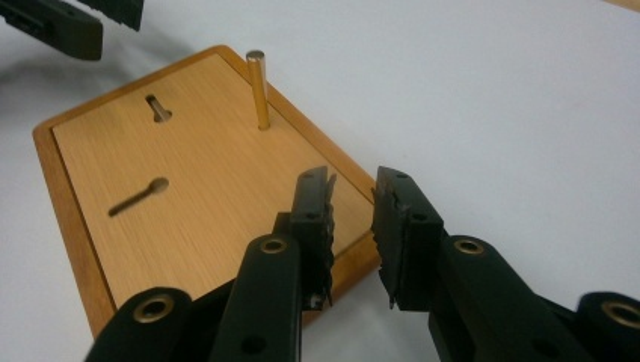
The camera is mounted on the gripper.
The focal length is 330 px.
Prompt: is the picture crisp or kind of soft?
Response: it's a bit soft and grainy, though you can still make things out.

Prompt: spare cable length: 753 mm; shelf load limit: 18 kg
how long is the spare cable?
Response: the spare cable is 753 mm long.

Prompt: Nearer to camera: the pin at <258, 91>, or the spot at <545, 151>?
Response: The pin at <258, 91>

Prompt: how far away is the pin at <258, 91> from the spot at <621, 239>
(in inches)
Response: 6.9 in

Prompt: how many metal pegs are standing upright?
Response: there's just one standing upright.

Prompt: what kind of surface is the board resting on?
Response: a plain white surface

